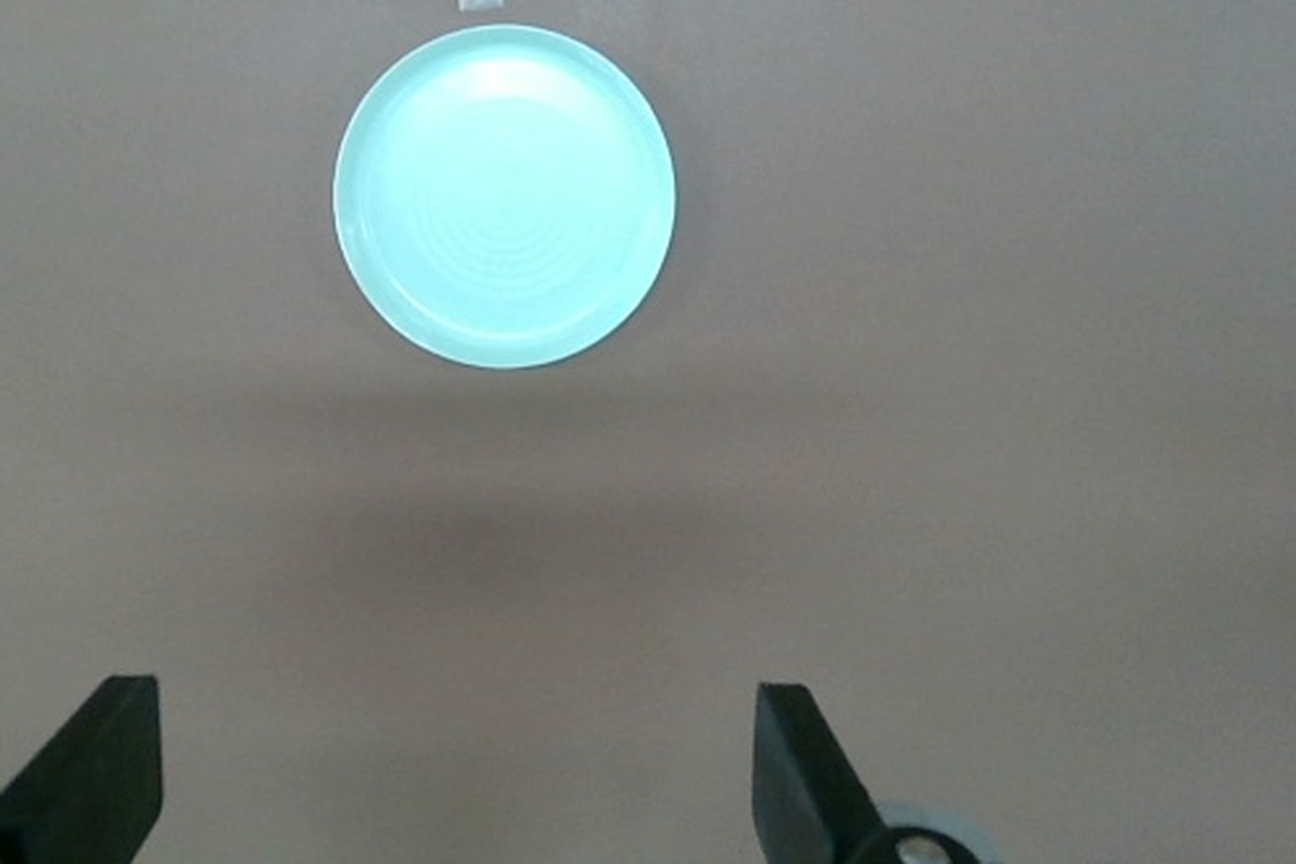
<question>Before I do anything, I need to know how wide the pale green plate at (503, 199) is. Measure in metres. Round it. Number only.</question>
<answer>0.19</answer>
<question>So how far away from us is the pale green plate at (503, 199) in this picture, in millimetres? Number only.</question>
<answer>559</answer>
